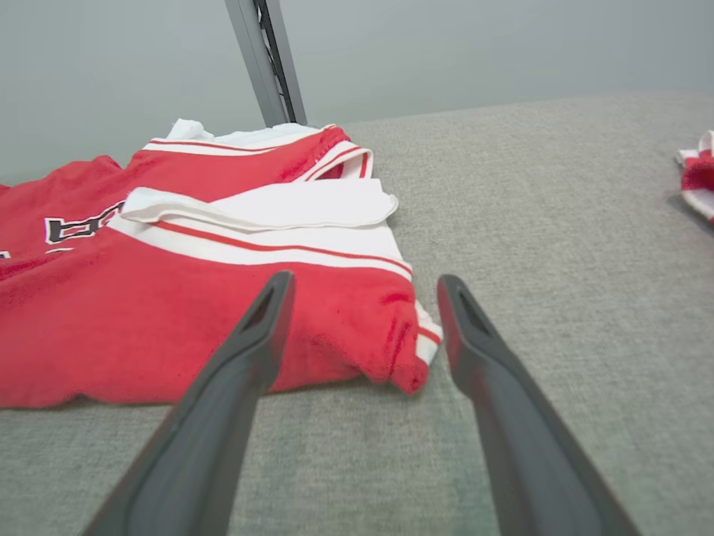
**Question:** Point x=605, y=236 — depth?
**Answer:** About 16.5 centimetres.

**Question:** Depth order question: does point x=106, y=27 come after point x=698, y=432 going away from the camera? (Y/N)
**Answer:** Y.

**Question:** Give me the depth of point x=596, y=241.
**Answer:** About 16.3 centimetres.

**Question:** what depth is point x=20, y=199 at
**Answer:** 26.6 centimetres or so.

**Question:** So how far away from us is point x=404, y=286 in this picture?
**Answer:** Maybe 13.5 centimetres.

